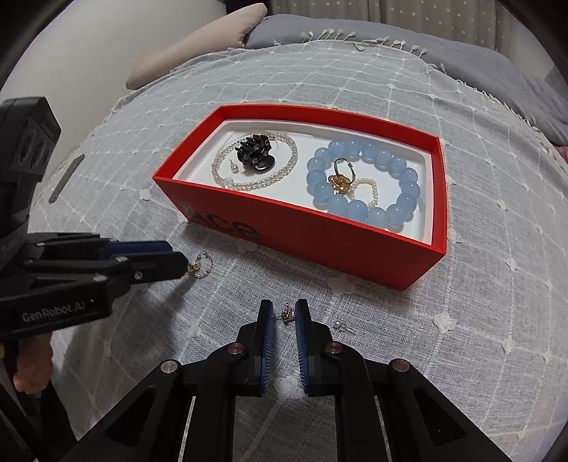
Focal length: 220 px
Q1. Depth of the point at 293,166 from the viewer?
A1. 13.6 centimeters.

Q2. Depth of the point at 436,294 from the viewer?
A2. 11.7 centimeters.

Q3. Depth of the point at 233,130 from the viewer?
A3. 16.6 centimeters.

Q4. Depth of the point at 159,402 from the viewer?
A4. 4.7 centimeters.

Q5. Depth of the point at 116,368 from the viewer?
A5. 12.0 centimeters.

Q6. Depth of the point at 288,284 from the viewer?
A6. 13.8 centimeters.

